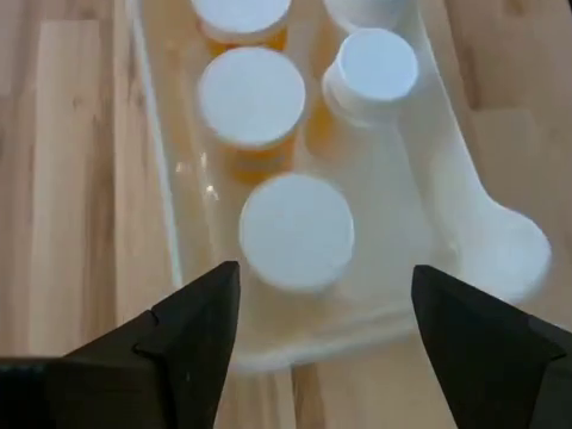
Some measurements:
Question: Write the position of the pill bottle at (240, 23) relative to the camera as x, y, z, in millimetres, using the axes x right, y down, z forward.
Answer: (-25, -85, 169)

